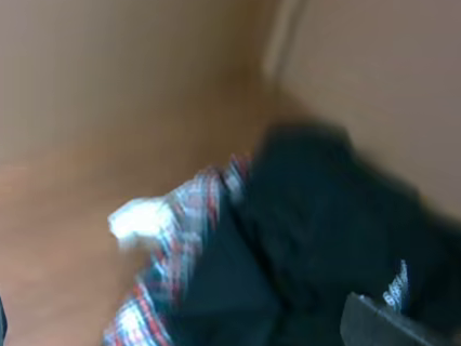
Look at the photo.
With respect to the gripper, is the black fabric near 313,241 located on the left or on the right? right
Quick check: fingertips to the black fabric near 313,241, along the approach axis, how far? ~19.7 cm
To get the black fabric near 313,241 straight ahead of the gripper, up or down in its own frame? down
